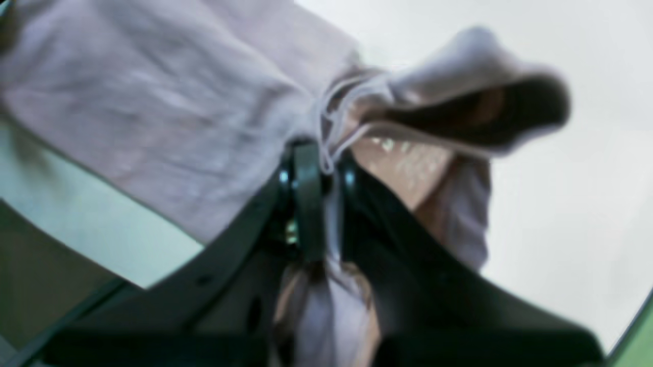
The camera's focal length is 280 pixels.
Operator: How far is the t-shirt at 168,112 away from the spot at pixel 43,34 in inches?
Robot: Approximately 4in.
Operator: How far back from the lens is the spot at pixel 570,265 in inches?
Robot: Approximately 10in.
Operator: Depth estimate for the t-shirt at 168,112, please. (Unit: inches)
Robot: Approximately 7in.
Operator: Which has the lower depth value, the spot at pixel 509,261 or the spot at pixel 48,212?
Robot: The spot at pixel 48,212.
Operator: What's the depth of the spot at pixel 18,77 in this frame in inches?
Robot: Approximately 7in.
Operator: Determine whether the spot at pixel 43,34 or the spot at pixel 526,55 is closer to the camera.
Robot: The spot at pixel 43,34.
